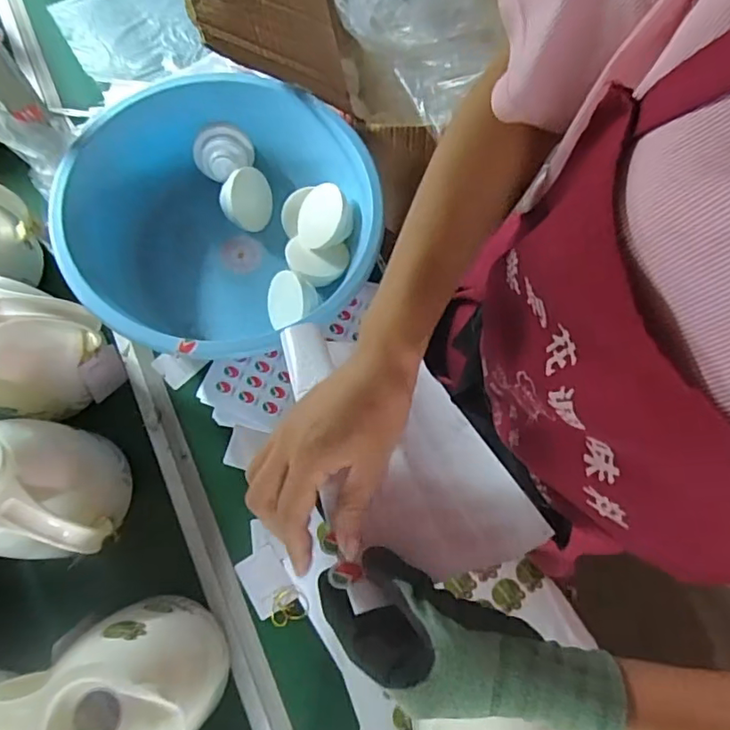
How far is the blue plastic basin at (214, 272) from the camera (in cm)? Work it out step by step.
Opposite edges: (48, 215), (382, 215)
Real size ≈ 42.5 cm
Apparent size = 382 - 48 = 334 px
Focal length ≈ 550 px
Depth = focal length * real size / apparent size = 550 * 42.5 / 334 = 70.0 cm
